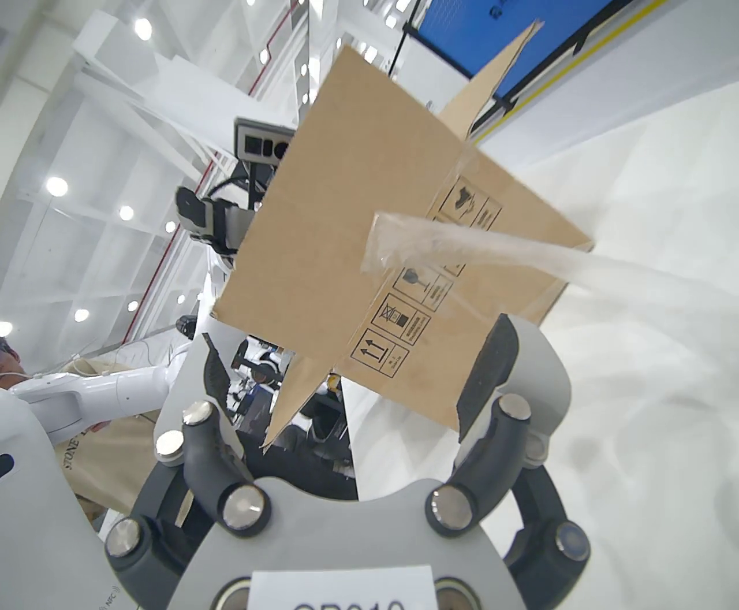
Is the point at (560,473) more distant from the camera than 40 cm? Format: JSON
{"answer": false}

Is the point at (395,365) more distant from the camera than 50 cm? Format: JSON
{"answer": false}

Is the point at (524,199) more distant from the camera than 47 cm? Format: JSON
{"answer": false}

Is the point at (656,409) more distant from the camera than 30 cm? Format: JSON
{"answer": false}

